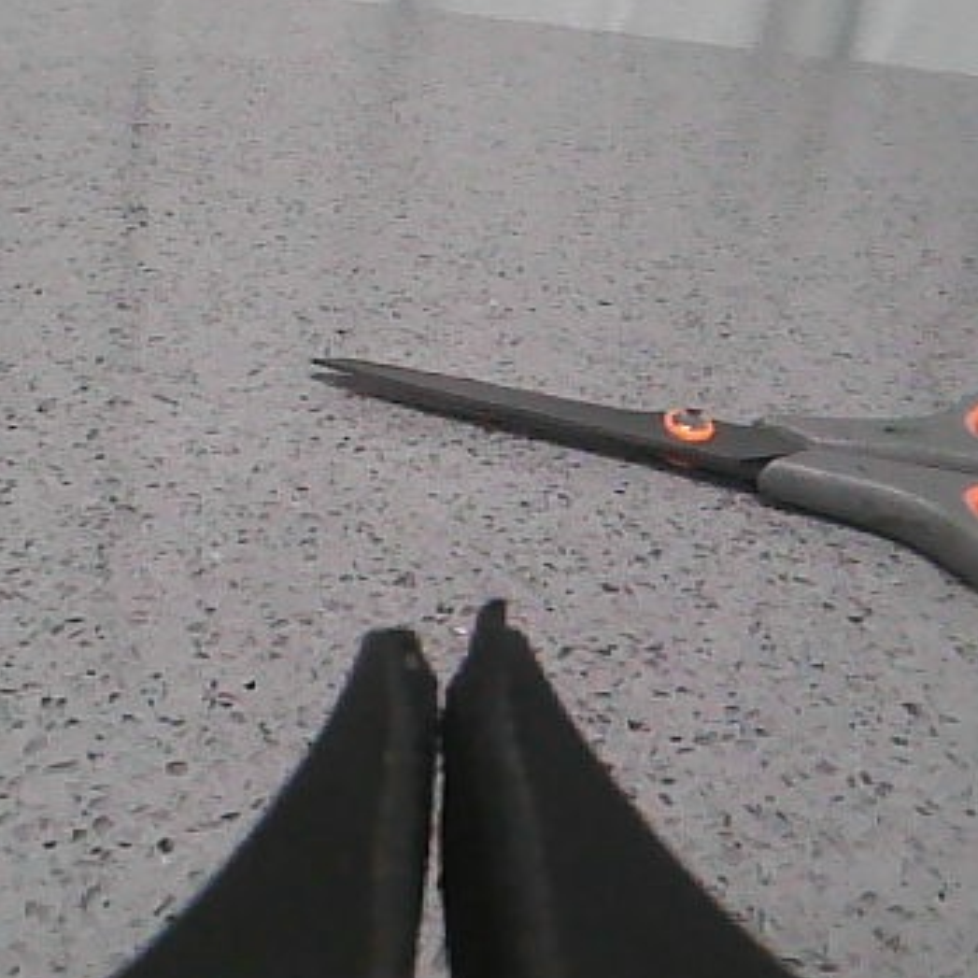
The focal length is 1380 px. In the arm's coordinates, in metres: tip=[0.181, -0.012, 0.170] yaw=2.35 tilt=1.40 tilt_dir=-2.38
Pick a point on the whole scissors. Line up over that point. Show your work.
Whole scissors: at (870, 486)
Going straight down, the gripper lands: below the picture
Error right in the picture ≈ 0.095 m
Error up in the picture ≈ 0.138 m
Picture right, in the arm's axes = (cos(yaw), sin(yaw)) = (cos(2.35), sin(2.35)) = (-0.703, 0.711)
Picture up, in the arm's axes = (-sin(yaw), cos(yaw)) = (-0.711, -0.703)
Move = error right * picture right + error up * picture up = 0.095 * (-0.703, 0.711) + 0.138 * (-0.711, -0.703) = (-0.165, -0.029) m
Goal = tip + move = (0.181, -0.012) + (-0.165, -0.029) = (0.016, -0.041) m
Length of the move = sqrt((-0.165)^2 + (-0.029)^2) = 0.168 m
Lined up before moving (within 0.02 m)? 0.168 >= 0.02, so no
